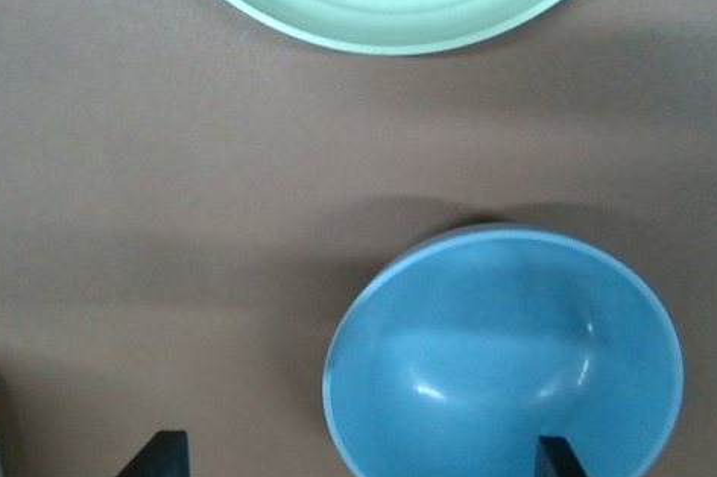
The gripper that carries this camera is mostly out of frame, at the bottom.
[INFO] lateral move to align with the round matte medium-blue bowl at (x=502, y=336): 5.7 centimeters to the right
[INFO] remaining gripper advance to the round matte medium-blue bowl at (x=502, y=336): 10.8 centimeters
